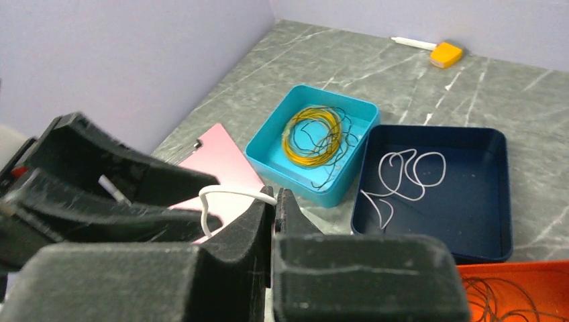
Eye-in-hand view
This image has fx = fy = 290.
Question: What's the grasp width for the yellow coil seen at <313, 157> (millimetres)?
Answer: I'd say 114mm.

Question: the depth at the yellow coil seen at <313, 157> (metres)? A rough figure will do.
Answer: It's roughly 0.52m from the lens.

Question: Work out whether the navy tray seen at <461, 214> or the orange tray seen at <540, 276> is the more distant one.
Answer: Farther: the navy tray

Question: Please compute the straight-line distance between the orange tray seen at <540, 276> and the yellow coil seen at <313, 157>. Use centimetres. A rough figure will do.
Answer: Just about 34cm.

